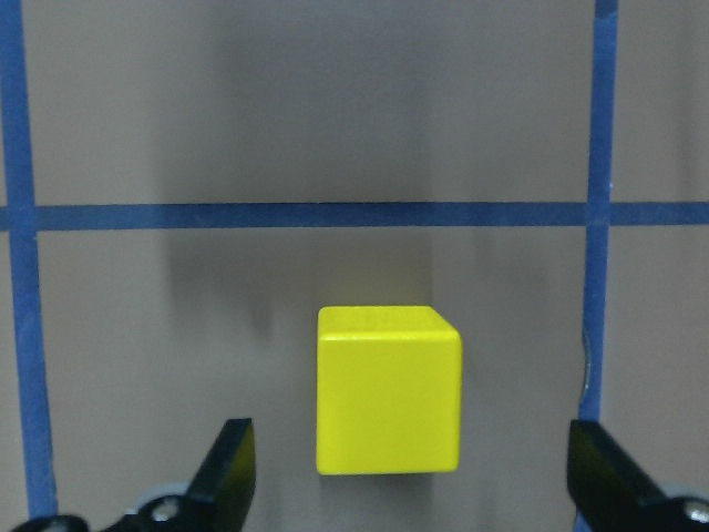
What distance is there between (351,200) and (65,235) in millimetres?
119

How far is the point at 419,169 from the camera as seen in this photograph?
0.725ft

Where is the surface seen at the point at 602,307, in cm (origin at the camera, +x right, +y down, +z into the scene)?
(10.8, 1.9, 23.5)

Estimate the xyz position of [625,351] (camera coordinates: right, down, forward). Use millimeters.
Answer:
(121, 40, 239)

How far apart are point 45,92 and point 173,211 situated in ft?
0.220

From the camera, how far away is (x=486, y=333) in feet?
0.763

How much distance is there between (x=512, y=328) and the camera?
0.764 ft

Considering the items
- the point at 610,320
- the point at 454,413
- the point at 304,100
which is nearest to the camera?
the point at 454,413

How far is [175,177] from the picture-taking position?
0.214 meters

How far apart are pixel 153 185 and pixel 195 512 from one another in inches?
5.93

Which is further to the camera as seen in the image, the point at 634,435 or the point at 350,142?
the point at 634,435

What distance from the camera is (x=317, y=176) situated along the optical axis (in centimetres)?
21.8

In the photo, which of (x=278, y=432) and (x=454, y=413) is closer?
(x=454, y=413)

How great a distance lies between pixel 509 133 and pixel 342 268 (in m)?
0.092

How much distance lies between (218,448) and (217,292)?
108 millimetres

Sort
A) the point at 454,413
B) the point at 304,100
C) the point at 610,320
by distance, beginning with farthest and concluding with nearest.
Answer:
the point at 610,320 > the point at 304,100 > the point at 454,413

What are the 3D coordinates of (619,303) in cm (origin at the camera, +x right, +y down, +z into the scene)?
(11.6, 1.7, 23.5)

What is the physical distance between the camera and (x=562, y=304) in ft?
0.766

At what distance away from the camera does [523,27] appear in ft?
0.711

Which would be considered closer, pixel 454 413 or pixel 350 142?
pixel 454 413

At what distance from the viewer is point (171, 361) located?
0.733 ft

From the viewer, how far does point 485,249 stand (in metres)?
0.227
